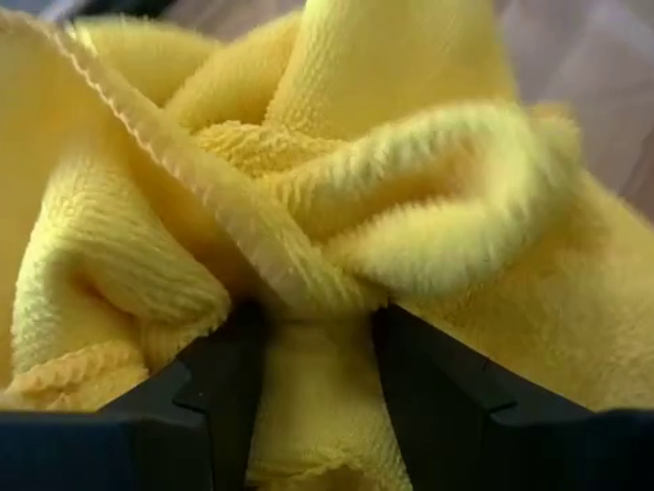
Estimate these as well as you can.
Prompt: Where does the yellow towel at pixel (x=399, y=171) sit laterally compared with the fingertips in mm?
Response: 14 right

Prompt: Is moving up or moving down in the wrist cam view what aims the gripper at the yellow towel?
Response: up

